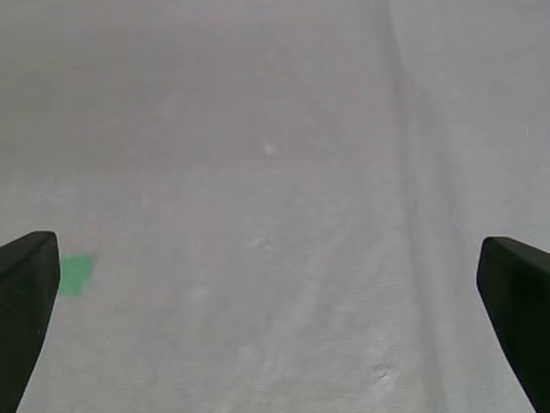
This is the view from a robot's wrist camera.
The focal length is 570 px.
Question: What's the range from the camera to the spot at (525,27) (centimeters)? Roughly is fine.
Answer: Roughly 32 cm from the viewpoint.

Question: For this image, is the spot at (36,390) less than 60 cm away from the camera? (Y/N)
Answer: Y

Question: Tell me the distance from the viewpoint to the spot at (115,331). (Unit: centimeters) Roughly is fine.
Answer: About 27 cm.

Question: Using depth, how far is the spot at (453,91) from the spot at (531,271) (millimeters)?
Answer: I get 234 mm.

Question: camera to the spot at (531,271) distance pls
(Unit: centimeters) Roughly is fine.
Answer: The spot at (531,271) sits about 10 cm away.

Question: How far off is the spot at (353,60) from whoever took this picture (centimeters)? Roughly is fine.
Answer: Approximately 31 cm.

